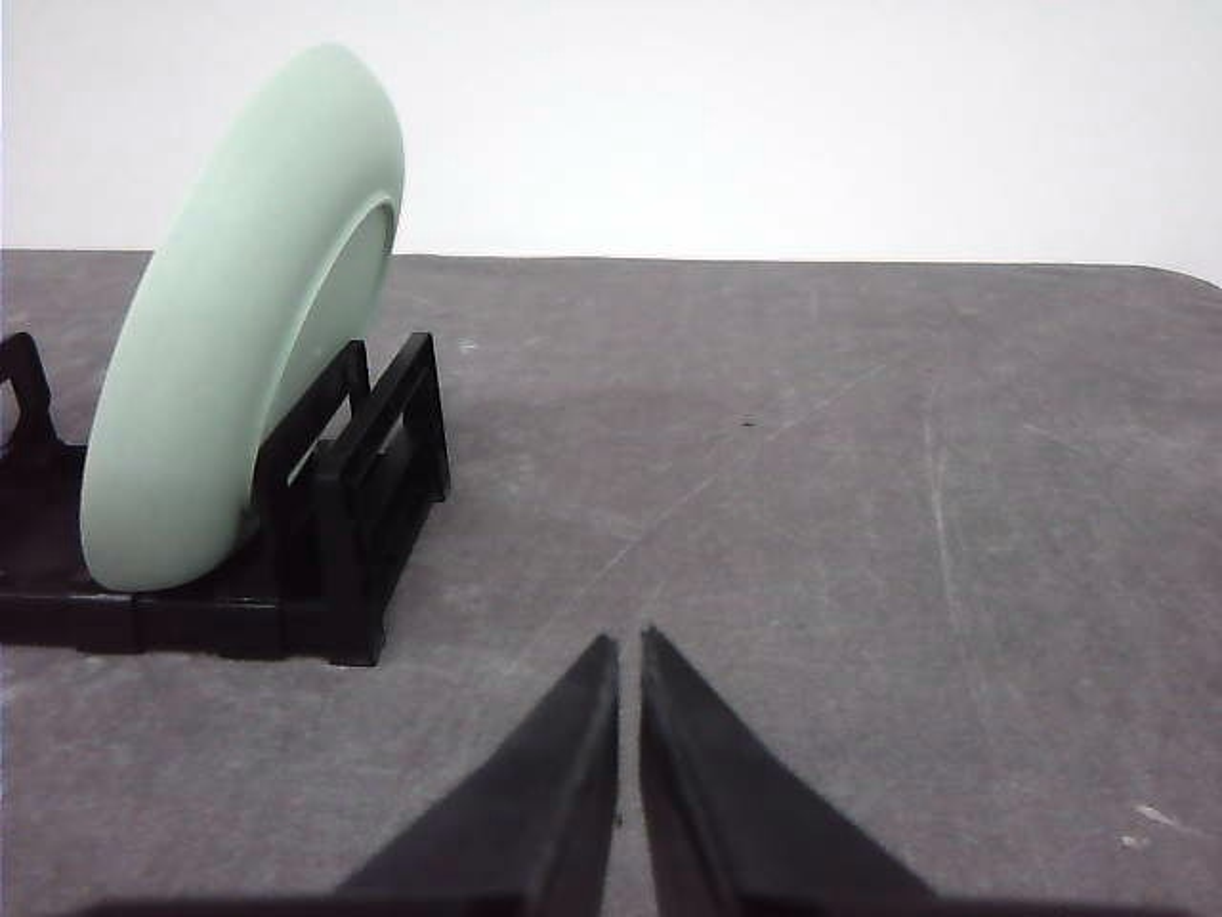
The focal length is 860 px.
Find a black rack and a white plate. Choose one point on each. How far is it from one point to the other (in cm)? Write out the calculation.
Black rack: at (340, 505), depth ≈ 27.2 cm
White plate: at (260, 281), depth ≈ 22.9 cm
Gap across the image ≈ 6.2 cm
Depth gap = 27.2 − 22.9 = 4.3 cm
Straight-line distance = √(gap across the image² + depth gap²) = √(6.2² + 4.3²) = 7.5 cm
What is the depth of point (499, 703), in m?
0.29
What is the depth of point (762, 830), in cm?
7.5
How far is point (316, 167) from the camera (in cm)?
24.0
